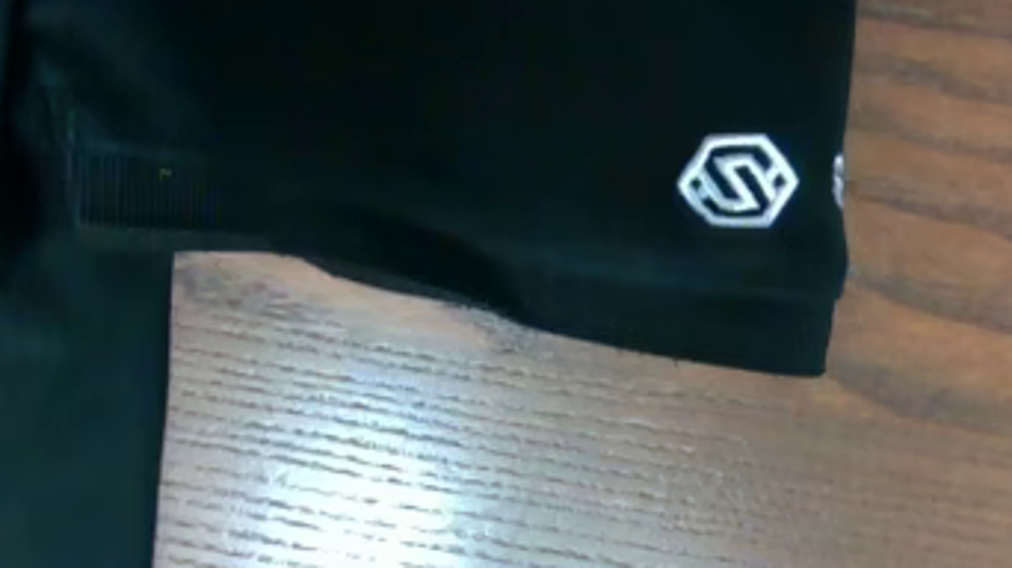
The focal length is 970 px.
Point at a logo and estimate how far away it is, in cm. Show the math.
Pixel: (738, 184)
Edge pixels: (711, 224), (768, 137)
Apparent size = √((768 - 711)² + (224 - 137)²) = 104 px
Physical size ≈ 1.7 cm
Depth = focal length × physical size / apparent size = 970 × 1.7 / 104 = 15.9 cm
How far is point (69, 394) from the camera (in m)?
0.185
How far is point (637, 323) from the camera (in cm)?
17.5
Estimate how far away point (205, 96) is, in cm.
15.9
